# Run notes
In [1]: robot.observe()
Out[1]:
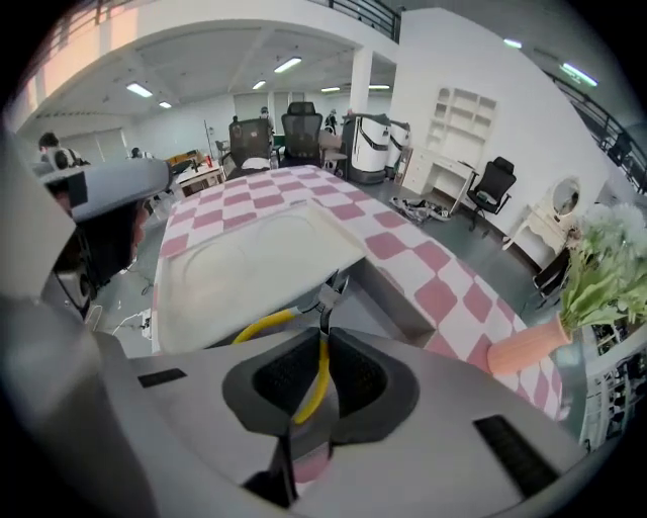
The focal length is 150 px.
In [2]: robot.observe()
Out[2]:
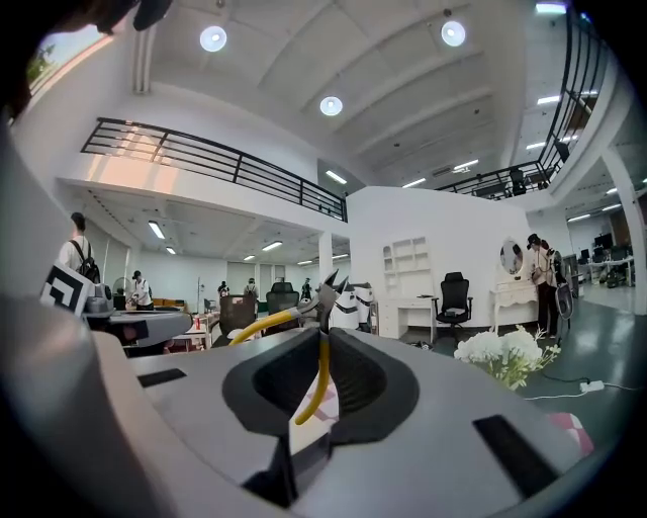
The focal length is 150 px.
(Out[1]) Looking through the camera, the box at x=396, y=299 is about 17.4 cm away.
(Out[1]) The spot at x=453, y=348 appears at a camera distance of 16.6 cm.
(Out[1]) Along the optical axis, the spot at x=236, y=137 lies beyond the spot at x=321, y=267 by 119.8 cm.
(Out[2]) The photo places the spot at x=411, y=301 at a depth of 231.0 cm.
